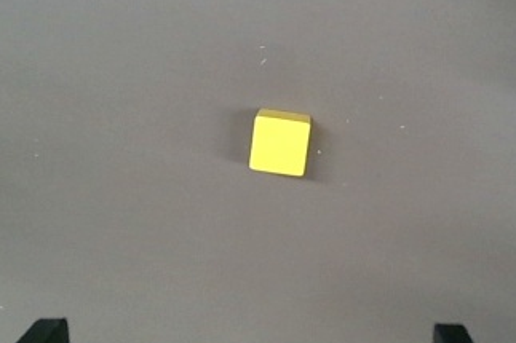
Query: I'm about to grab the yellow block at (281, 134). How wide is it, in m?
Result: Close to 0.049 m.
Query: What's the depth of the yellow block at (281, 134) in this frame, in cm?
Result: That's 55.2 cm.
